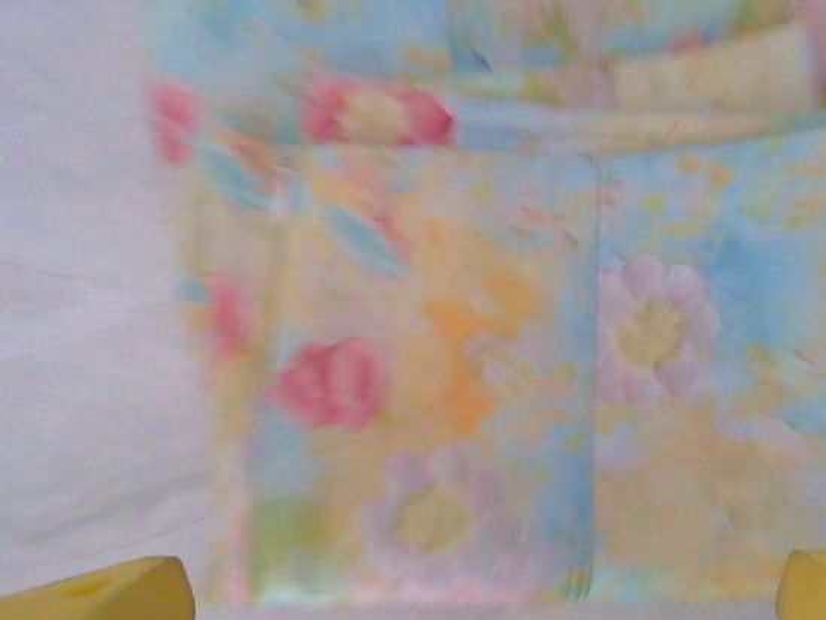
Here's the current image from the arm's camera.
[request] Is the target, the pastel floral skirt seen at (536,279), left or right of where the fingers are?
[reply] right
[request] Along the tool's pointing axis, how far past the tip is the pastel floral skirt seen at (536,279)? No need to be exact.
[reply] about 5 inches
